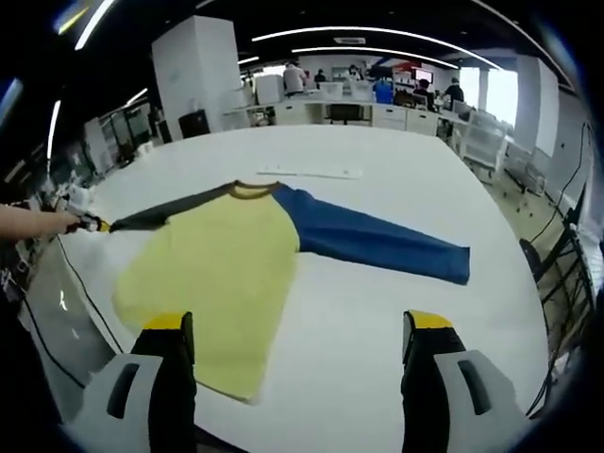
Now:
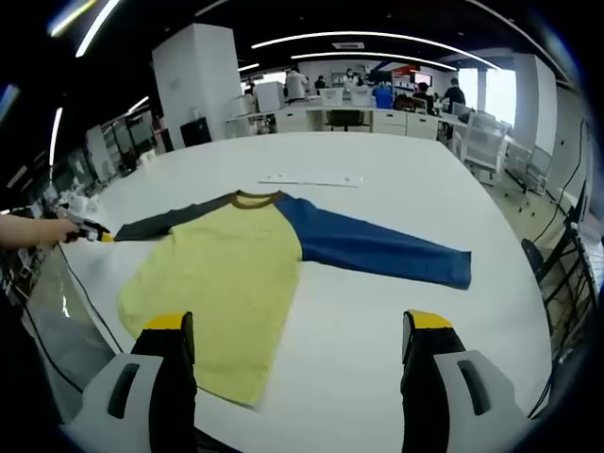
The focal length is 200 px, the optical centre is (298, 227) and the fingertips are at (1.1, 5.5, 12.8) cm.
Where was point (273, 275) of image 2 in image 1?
[270, 266]
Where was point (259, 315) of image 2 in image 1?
[255, 307]
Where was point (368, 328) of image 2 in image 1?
[366, 322]
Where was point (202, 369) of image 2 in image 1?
[199, 363]
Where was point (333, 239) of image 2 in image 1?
[331, 230]
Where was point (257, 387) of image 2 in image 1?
[254, 380]
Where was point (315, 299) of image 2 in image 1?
[313, 291]
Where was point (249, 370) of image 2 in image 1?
[245, 363]
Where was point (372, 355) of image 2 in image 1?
[369, 349]
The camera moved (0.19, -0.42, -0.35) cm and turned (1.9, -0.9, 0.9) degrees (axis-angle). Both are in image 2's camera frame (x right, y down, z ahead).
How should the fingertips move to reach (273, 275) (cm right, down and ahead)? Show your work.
Match in image 1: (270, 266)
Lens distortion: small
With the camera's turn undone = (270, 266) rotated by (-1.9, 0.9, -0.9) degrees = (274, 273)
Parallax in y = 273 - 275 = -2 px, too small to triangulate
Depth by eye ≈ 30.4 cm
Right of the camera ≈ -3.9 cm
Down from the camera ≈ 7.5 cm
From the fingertips = (right, down, depth) - fingertips = (-3.9, 7.5, 30.4) - (1.1, 5.5, 12.8) = (-5.0, 2.0, 17.6) cm
Between the fingers? no
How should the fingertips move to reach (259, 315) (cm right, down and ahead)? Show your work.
Match in image 1: (255, 307)
Lens distortion: small
With the camera's turn undone = (255, 307) rotated by (-1.9, 0.9, -0.9) degrees = (259, 315)
Parallax in x = 259 - 259 = 0 px, too small to triangulate
Depth by eye ≈ 25.1 cm
Right of the camera ≈ -5.3 cm
Down from the camera ≈ 12.1 cm
From the fingertips = (right, down, depth) - fingertips = (-5.3, 12.1, 25.1) - (1.1, 5.5, 12.8) = (-6.4, 6.6, 12.3) cm
Between the fingers? no
